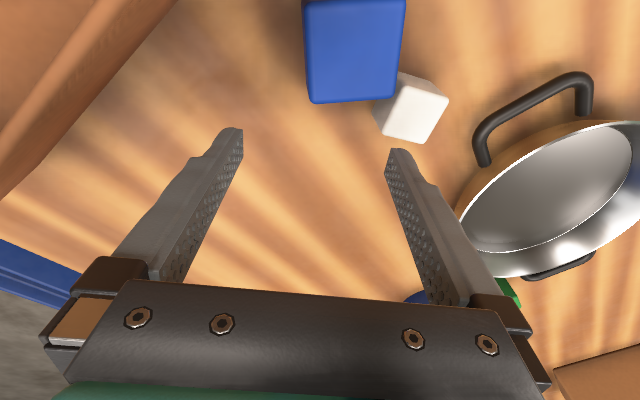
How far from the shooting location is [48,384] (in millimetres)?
2203

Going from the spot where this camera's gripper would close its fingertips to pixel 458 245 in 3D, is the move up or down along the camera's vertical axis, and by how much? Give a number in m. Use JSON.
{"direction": "down", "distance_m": 0.042}

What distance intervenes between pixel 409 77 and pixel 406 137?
3.7 centimetres

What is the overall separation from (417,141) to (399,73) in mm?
43

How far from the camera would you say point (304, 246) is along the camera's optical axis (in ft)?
0.96

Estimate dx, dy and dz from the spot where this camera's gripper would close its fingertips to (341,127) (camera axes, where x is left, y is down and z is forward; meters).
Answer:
(-0.017, -0.025, 0.046)

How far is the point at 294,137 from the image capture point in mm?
213

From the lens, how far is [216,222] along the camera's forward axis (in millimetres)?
259

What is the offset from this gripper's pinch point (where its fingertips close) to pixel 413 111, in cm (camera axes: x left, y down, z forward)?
(-5.7, -2.5, 0.9)

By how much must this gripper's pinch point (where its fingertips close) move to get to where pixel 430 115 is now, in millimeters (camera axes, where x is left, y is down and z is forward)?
(-68, -24, 12)

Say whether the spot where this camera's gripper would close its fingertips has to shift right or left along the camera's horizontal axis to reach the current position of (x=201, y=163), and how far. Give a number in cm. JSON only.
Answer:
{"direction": "left", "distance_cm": 4.7}

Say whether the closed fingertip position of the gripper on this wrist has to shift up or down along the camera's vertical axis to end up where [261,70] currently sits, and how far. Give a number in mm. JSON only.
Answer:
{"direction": "up", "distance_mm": 52}

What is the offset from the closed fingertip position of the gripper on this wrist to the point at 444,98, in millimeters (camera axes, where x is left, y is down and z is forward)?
(-74, -32, 6)

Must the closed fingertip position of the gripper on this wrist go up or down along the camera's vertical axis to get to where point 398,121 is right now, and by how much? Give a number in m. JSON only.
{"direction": "up", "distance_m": 0.020}

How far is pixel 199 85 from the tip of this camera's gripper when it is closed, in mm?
86

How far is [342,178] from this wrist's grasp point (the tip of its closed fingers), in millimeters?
79

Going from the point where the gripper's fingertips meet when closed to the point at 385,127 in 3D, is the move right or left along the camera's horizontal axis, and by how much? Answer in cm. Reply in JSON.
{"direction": "right", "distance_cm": 4.2}

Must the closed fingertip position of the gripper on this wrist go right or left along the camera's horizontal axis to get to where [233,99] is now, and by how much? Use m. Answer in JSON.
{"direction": "left", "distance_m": 0.054}

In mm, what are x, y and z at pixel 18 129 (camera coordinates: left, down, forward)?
(92, -21, 90)

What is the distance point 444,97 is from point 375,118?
0.04 metres
